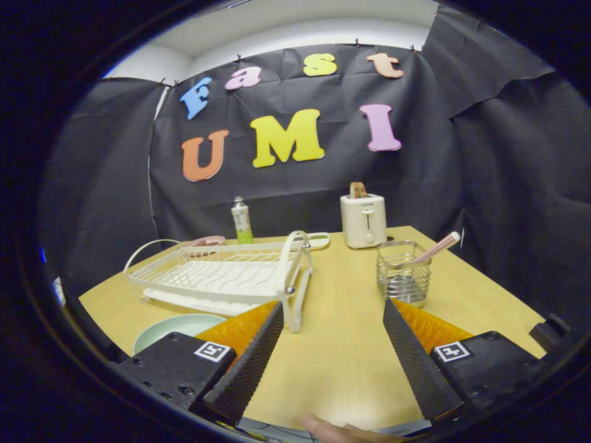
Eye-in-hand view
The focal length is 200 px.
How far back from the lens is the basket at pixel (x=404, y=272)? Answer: 24.3 cm.
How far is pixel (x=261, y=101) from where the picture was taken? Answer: 86.8 cm.
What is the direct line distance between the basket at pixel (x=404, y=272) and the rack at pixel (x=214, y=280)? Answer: 42.3 cm.
